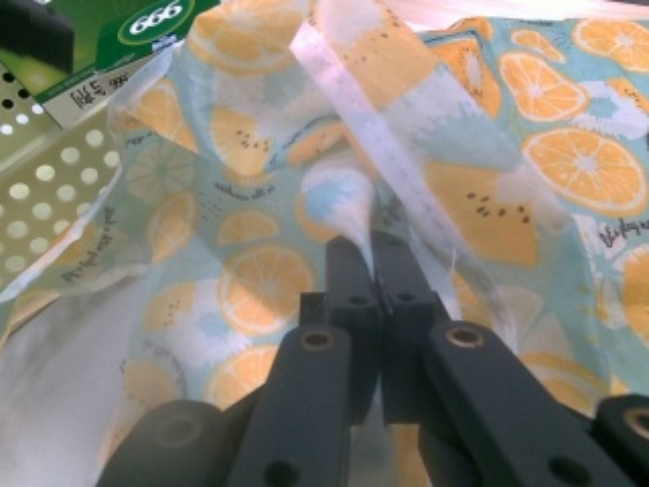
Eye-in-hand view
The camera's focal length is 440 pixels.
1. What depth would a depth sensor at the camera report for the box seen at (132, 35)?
10.7 in.
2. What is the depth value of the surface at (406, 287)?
3.4 in.
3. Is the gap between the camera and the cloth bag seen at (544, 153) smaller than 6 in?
No.
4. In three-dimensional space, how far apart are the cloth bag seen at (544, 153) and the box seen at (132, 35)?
9.7 in.
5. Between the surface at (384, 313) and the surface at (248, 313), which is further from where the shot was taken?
The surface at (248, 313).
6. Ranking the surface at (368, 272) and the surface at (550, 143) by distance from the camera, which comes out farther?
The surface at (550, 143).
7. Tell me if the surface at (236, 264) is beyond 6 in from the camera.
Yes.
